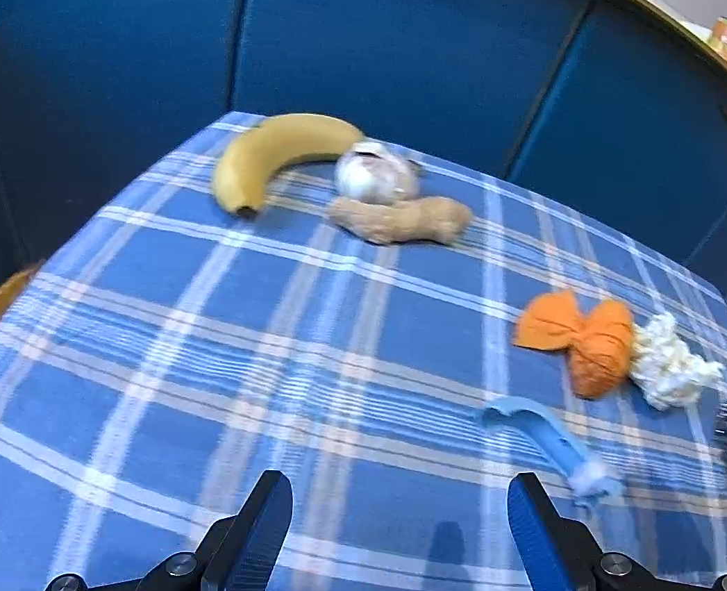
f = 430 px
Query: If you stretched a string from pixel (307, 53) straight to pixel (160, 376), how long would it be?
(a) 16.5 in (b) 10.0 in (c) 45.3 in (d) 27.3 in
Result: a
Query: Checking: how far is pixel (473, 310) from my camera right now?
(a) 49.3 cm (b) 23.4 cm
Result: b
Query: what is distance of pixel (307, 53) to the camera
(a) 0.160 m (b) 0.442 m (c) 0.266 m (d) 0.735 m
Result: b
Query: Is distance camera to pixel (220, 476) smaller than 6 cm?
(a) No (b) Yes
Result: a
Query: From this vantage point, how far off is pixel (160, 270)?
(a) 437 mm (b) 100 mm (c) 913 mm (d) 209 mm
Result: d
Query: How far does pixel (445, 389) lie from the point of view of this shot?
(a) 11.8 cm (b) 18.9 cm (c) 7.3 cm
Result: b
